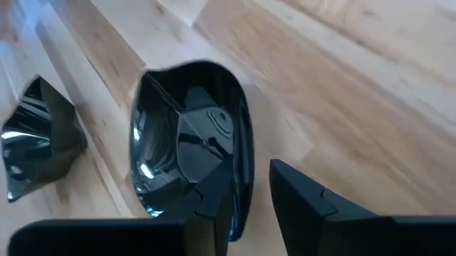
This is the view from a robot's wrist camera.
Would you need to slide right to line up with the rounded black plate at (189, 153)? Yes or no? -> no
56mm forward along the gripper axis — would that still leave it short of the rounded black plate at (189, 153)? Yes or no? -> no
